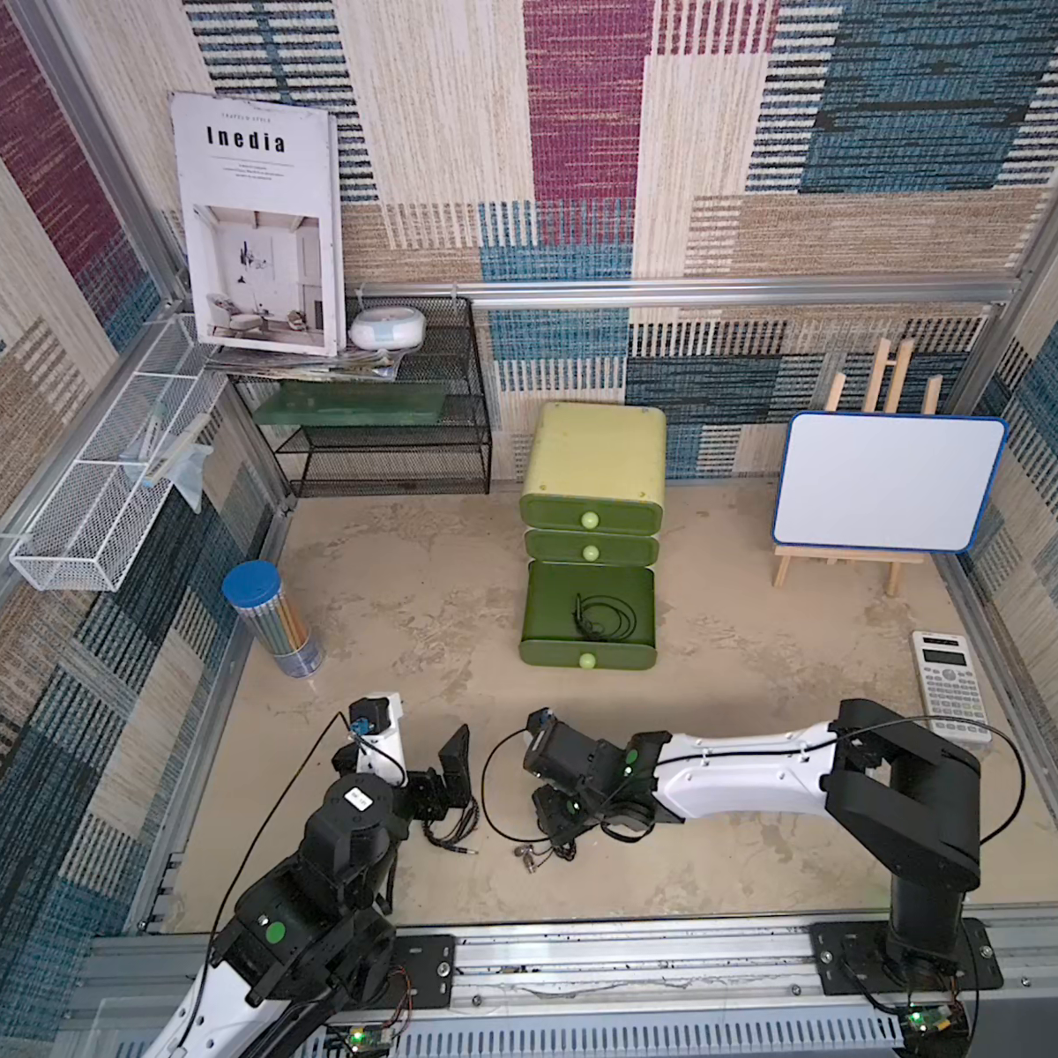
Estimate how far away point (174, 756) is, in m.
0.94
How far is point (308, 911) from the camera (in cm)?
55.5
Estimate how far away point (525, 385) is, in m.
1.11
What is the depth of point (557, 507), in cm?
91.9
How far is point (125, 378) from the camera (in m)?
0.81
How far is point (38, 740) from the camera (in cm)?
70.8
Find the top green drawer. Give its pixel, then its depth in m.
(559, 514), 0.923 m
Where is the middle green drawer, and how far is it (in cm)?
(561, 545), 98.3 cm
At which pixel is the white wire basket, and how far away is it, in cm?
(85, 541), 70.7 cm
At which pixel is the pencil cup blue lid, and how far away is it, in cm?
(255, 589), 84.9 cm
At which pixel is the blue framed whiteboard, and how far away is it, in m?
(858, 480), 0.986 m
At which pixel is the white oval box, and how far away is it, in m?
(390, 326), 0.877 m
